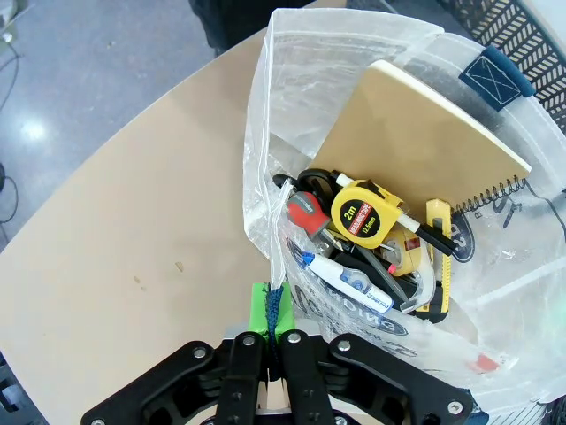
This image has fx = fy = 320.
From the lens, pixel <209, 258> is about 362mm away.
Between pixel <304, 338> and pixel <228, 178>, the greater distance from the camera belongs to pixel <228, 178>.
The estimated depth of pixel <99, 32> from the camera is 1324mm.
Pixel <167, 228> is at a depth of 362mm.
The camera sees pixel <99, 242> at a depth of 358mm.
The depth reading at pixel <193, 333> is 357mm.
